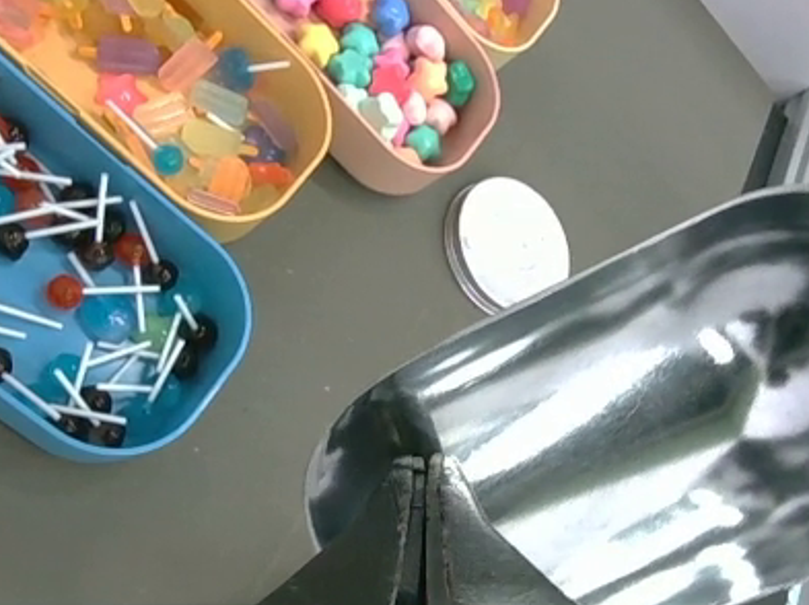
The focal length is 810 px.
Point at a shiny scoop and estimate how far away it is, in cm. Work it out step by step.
Pixel: (754, 398)
Edge pixels: (586, 274), (737, 603)
Span in pixels = sqrt((737 - 586)^2 + (603 - 274)^2) = 362 px
Physical span ≈ 6.4 cm
Distance from the camera = focal length * physical span / span in pixels = 810 * 6.4 / 362 = 14.3 cm
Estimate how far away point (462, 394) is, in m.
0.14
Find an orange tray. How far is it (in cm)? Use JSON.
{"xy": [293, 89], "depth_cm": 38.2}
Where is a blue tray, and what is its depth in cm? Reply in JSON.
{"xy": [68, 151], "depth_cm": 32.0}
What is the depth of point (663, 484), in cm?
14.6
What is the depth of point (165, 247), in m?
0.34
